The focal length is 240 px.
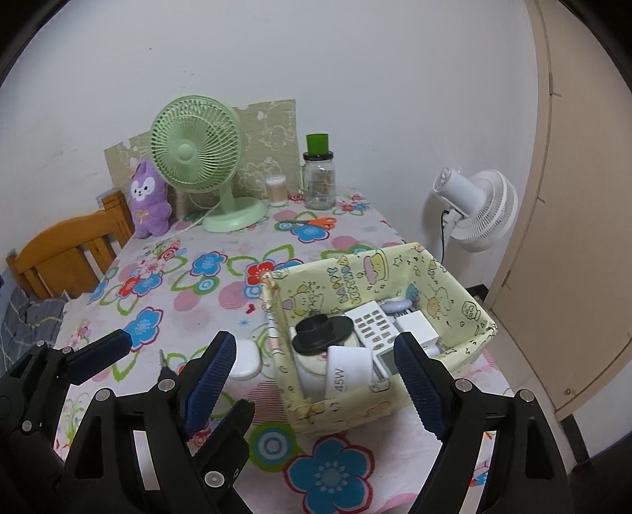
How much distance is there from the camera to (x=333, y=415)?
0.138m

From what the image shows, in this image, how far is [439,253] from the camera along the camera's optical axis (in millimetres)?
958

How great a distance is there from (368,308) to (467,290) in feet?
3.970

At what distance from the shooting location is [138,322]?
330 millimetres

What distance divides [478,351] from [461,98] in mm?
832

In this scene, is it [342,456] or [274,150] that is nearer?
[342,456]

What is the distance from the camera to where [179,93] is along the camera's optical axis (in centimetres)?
44.4

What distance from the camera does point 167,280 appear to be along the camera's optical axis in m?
0.412

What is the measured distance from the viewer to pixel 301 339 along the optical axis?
0.255 metres

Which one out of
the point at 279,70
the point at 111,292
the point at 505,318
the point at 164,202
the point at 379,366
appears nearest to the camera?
the point at 379,366

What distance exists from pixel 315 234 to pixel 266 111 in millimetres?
371

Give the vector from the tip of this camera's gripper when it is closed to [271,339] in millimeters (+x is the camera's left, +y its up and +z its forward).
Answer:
(35, -18, 58)

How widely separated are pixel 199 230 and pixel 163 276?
0.179 metres

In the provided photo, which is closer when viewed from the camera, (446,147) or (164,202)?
(164,202)

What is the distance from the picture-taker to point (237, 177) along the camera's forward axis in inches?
25.03

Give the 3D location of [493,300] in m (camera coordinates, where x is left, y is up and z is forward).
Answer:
(-1.043, -0.173, 1.130)

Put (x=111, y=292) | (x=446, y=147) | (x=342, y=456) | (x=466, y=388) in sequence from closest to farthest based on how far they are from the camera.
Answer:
1. (x=466, y=388)
2. (x=342, y=456)
3. (x=111, y=292)
4. (x=446, y=147)

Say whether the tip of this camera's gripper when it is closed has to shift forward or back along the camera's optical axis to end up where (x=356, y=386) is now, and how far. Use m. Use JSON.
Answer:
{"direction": "forward", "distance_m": 0.078}

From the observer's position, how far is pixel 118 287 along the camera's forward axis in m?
0.404

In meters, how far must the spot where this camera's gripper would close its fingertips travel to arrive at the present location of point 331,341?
0.125

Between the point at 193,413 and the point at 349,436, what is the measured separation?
19.6 centimetres

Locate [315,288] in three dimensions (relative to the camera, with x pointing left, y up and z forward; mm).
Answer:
(-1, -20, 273)

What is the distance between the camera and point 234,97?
493 mm

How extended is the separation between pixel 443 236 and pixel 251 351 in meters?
0.684

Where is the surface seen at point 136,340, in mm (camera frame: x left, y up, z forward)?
(282, -110, 299)

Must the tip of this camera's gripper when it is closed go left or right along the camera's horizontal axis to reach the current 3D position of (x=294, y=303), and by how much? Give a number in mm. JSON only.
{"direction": "left", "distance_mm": 24}

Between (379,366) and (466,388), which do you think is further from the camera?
(379,366)
